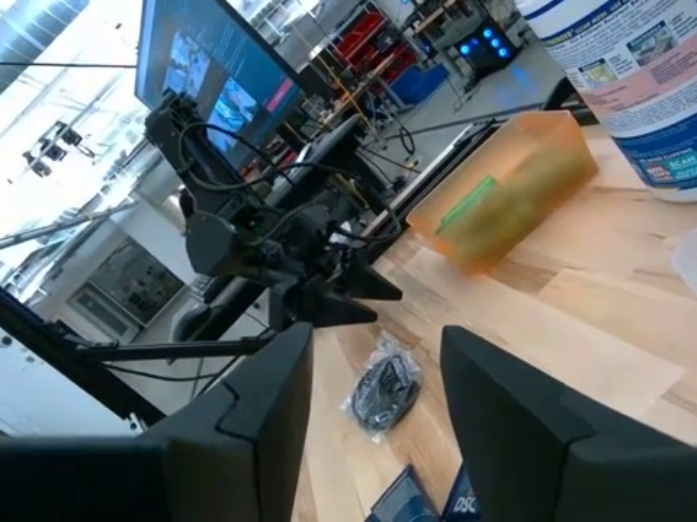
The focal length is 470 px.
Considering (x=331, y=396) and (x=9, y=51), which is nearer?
(x=331, y=396)

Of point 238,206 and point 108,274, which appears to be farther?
point 108,274

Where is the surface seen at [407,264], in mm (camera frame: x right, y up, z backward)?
(81, -5, -658)

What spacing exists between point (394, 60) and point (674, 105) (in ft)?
15.776

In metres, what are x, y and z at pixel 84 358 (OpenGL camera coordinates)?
(-0.404, -0.150, -0.705)

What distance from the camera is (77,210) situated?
462.2 cm

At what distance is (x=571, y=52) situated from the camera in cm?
32.0

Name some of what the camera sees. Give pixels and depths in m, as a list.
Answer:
- orange bin (506, 189): 0.469 m

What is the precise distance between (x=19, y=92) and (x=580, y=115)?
4.649 meters

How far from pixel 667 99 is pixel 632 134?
34 millimetres

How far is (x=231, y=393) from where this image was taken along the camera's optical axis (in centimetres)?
7.0

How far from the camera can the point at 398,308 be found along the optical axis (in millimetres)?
580

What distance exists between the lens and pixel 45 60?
12.608 feet

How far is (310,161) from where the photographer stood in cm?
120.8

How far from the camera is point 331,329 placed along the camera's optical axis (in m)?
0.686

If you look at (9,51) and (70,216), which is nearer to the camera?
(9,51)

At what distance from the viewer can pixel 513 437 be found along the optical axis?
0.073 meters

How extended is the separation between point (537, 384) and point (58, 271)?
5374 millimetres
